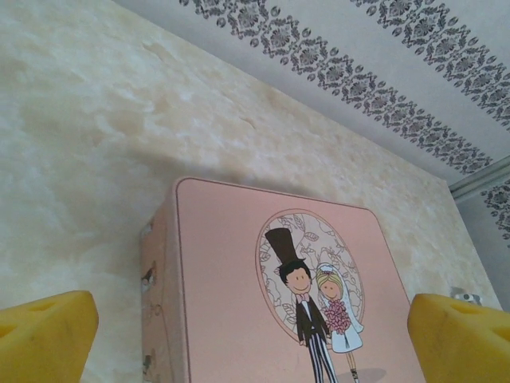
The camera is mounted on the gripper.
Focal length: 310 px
> In which lateral direction, left or right, does the box near [236, 311] sit relative to the gripper?
Options: left | right
left
> Would the jaws have to travel up or down in the wrist-cam image to be aimed directly at the box near [236, 311]?
Options: up | down
down
> how far is the box near [236, 311] in front of gripper along the direction its pointing
Options: 8.0 centimeters | 14.4 centimeters
8.0 centimeters
